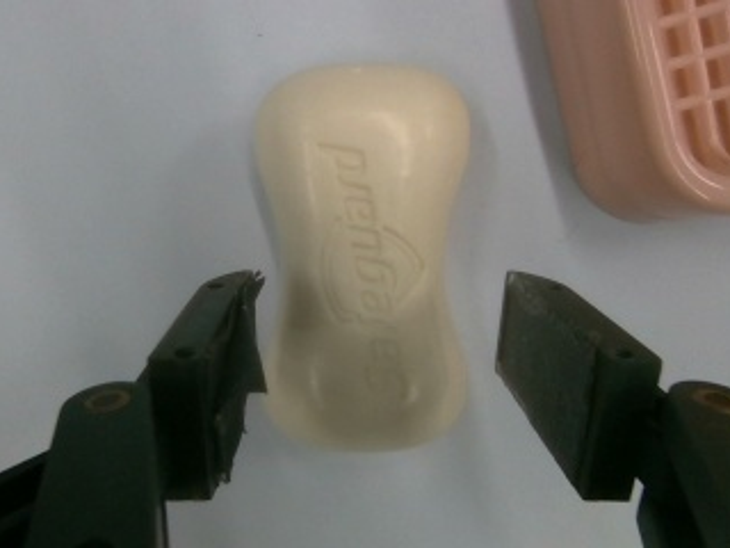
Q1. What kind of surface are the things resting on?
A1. They are resting on a plain, smooth, whitish surface.

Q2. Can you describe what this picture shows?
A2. A cream-coloured bar of soap with a narrow waist and raised lettering lies between two dark gripper fingers. Part of a pink plastic item with a grid pattern is visible in the top right corner. Both rest on a plain, pale surface.

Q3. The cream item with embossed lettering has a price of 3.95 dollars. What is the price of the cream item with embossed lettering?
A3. Its price is 3.95 dollars.

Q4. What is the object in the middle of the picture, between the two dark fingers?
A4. a bar of soap

Q5. Give the 3D distance separating the soap bar at pixel (366, 245) and the point at pixel (44, 138). I need it in cm. No need to be exact. Return JSON.
A5. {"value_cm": 10}

